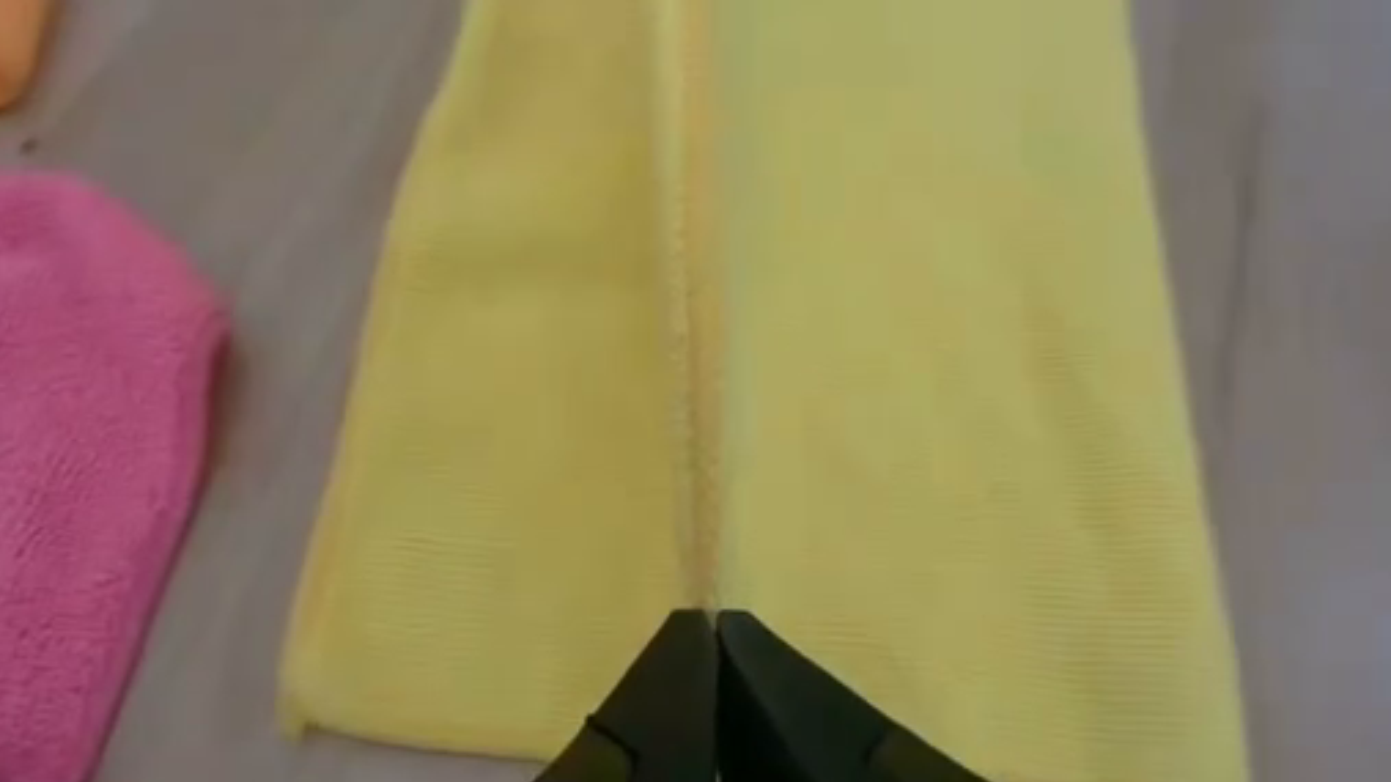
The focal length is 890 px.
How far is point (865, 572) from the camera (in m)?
0.201
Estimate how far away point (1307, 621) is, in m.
0.211
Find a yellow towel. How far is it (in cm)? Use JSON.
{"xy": [769, 374], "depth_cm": 22.0}
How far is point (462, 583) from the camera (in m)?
0.195
